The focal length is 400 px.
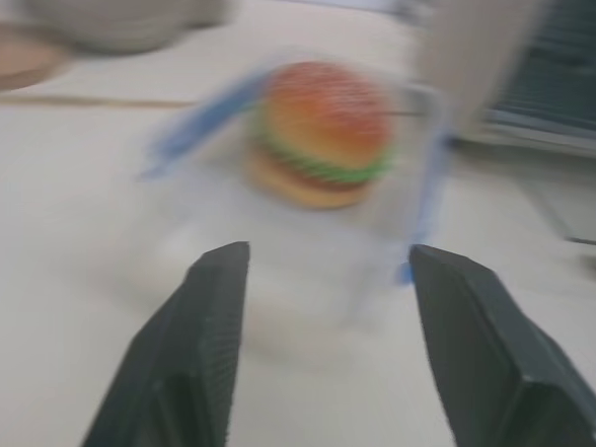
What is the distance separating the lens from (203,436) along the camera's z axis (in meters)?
0.065

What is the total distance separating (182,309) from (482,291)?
0.053 m

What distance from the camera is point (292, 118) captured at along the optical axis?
259 mm

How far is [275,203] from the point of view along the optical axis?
0.269m

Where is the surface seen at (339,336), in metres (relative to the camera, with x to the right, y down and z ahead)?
(0.020, 0.055, 0.192)

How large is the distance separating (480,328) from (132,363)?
57mm

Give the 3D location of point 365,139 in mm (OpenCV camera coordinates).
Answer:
(42, -52, 250)

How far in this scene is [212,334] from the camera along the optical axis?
68 mm

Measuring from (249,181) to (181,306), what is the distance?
21.6cm

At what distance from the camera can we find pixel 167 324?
0.219ft

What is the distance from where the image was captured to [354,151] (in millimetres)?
251

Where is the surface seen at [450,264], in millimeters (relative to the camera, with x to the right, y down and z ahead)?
(30, 8, 79)

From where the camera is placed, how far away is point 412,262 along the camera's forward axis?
0.098 metres

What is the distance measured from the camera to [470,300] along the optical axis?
0.227 ft

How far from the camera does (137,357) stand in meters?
0.063

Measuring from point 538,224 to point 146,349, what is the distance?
30.5 cm

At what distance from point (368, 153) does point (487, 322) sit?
0.645ft
